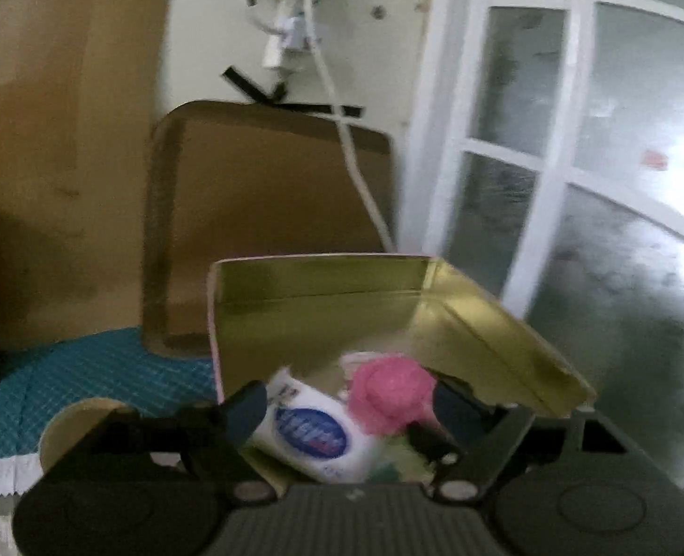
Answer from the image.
Prompt: Depth-wise, which is further back, the point at (90, 379) or the point at (303, 449)?
Response: The point at (90, 379) is farther.

Prompt: Estimate the distance between the camera and the point at (103, 195).
Response: The depth is 0.319 m.

Prompt: How far apart, point to point, are the point at (303, 449) and the point at (90, 379)?
Response: They're about 0.233 m apart.

